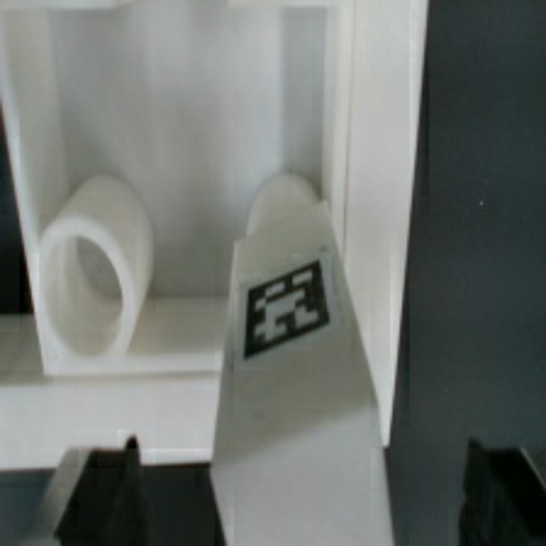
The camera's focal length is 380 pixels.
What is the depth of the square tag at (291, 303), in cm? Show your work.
Physical size ≈ 2.0 cm
Opposite edges: (246, 323), (325, 290)
Apparent size = √((325 − 246)² + (323 − 290)²) = 86 px
Distance = focal length × physical size ÷ apparent size = 380 × 2.0 ÷ 86 = 8.8 cm
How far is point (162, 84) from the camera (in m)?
0.138
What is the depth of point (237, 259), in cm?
11.7
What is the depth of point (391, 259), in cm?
12.6
